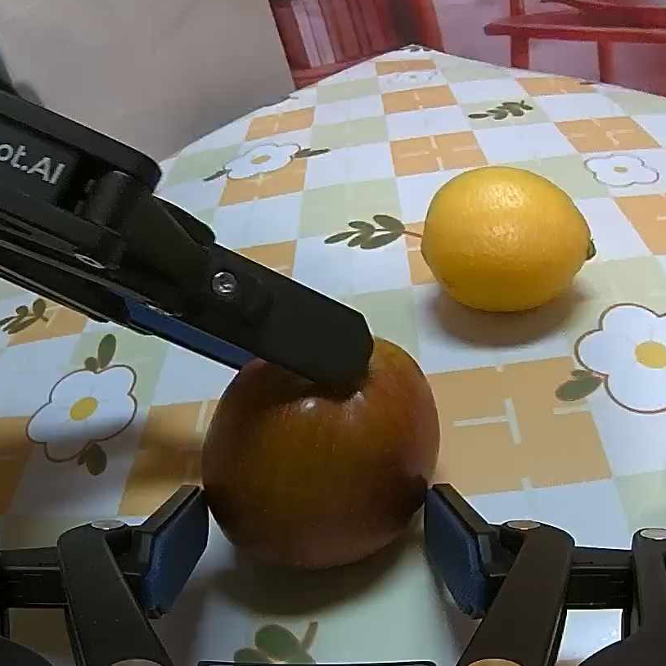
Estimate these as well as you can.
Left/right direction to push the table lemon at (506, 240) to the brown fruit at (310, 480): left.
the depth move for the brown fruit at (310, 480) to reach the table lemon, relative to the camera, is farther
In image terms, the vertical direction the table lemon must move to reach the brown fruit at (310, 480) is down.
